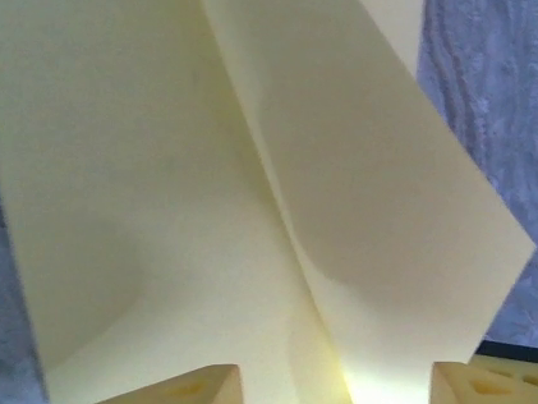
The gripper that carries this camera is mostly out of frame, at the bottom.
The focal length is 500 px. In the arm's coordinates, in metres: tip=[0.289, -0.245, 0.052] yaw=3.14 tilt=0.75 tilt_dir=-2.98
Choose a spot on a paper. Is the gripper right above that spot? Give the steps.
Paper: at (155, 170)
Where the gripper would land: (228, 313)
Gap right in the picture ≈ -0.013 m
Gap up in the picture ≈ 0.038 m
Picture right, in the arm's axes = (cos(yaw), sin(yaw)) = (cos(3.14), sin(3.14)) = (-1.000, 0.002)
Picture up, in the arm's axes = (-sin(yaw), cos(yaw)) = (-0.002, -1.000)
Move = gap right · picture right + gap up · picture up = -0.013 · (-1.000, 0.002) + 0.038 · (-0.002, -1.000) = (0.013, -0.038) m
New position = tip + move = (0.289, -0.245) + (0.013, -0.038) = (0.302, -0.283) m
Length of the move = √(0.013² + (-0.038)²) = 0.040 m
Lined up (within 0.02 m)? 0.040 ≥ 0.02, so no
